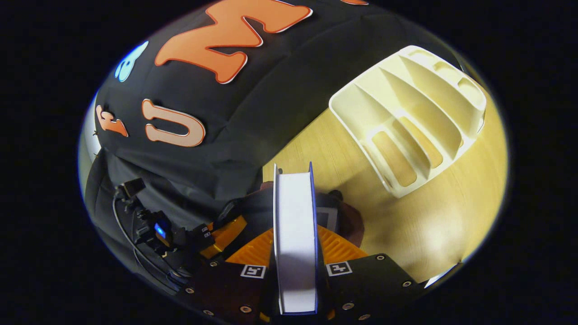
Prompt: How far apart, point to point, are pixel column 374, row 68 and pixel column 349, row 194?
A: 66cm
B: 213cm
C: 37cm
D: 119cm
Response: C

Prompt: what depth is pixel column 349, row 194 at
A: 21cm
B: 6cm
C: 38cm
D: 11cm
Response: C

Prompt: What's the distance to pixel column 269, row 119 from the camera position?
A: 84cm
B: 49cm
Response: B

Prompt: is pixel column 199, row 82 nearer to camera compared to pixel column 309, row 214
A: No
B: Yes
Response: A

